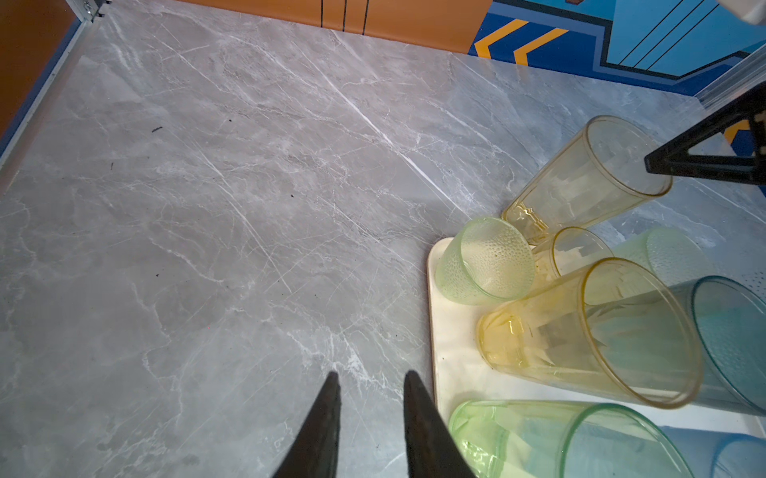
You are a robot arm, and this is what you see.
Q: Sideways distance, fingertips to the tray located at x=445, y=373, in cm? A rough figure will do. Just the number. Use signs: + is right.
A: 7
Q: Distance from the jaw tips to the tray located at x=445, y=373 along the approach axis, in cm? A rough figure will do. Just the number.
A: 12
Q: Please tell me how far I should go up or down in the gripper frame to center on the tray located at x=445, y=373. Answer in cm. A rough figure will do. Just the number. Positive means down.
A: 15
